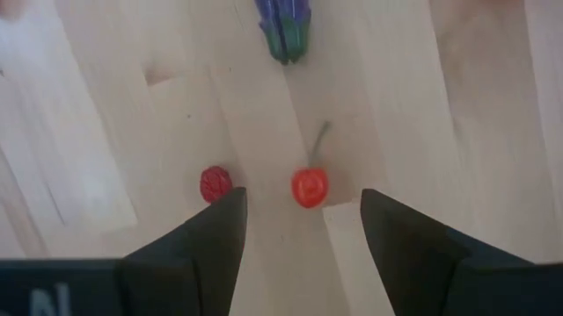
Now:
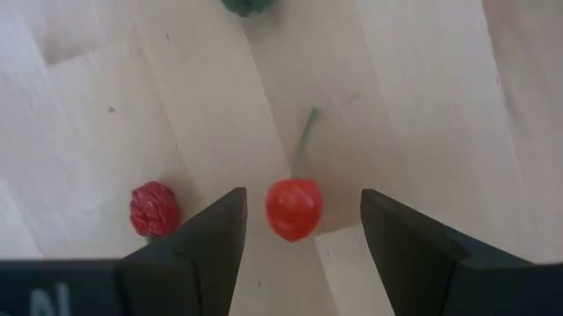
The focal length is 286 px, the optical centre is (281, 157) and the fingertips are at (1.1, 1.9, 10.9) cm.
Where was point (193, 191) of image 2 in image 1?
[241, 173]
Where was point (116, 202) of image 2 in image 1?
[189, 178]
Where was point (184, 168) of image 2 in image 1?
[236, 157]
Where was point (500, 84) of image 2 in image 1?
[450, 114]
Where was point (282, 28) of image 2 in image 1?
[309, 70]
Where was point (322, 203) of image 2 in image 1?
[328, 185]
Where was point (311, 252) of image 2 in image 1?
[319, 217]
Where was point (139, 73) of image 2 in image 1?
[209, 93]
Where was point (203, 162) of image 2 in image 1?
[249, 154]
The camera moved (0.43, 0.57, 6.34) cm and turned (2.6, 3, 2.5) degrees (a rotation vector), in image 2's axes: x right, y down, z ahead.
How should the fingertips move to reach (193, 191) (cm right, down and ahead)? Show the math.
In image 1: (241, 173)
Lens distortion: small
With the camera's turn undone = (241, 173) rotated by (-2.6, -3, -2.5) degrees = (226, 188)
Disparity in x = 226 - 193 = 33 px
Pixels from centre = 226 - 281 = -55 px
Depth = (focal length * move right - pixels from centre * move ahead) / disparity = (286 * 0.43 - (-55) * 6.34) / 33 = (122.98 - (-348.7)) / 33 = 471.68 / 33 = 14.3 cm
Right of the camera = (x - centre x) * depth / focal length = (193 - 281) * 14.3 / 286 = -4.4 cm
Down from the camera = (y - centre y) * depth / focal length = (191 - 157) * 14.3 / 286 = 1.7 cm
From the fingertips = (right, down, depth) - fingertips = (-4.4, 1.7, 14.3) - (1.1, 1.9, 10.9) = (-5.5, -0.2, 3.4) cm
Between the fingers? no
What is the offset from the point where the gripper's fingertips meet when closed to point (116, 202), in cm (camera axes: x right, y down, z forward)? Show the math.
In image 1: (189, 178)
Lens distortion: small
With the camera's turn undone = (189, 178) rotated by (-2.6, -3, -2.5) degrees = (173, 196)
Disparity in x = 173 - 116 = 57 px
Pixels from centre = 173 - 281 = -108 px
Depth = (focal length * move right - pixels from centre * move ahead) / disparity = (286 * 0.43 - (-108) * 6.34) / 57 = (122.98 - (-684.72)) / 57 = 807.7 / 57 = 14.2 cm
Right of the camera = (x - centre x) * depth / focal length = (116 - 281) * 14.2 / 286 = -8.2 cm
Down from the camera = (y - centre y) * depth / focal length = (202 - 157) * 14.2 / 286 = 2.2 cm
From the fingertips = (right, down, depth) - fingertips = (-8.2, 2.2, 14.2) - (1.1, 1.9, 10.9) = (-9.3, 0.3, 3.3) cm
Between the fingers? no
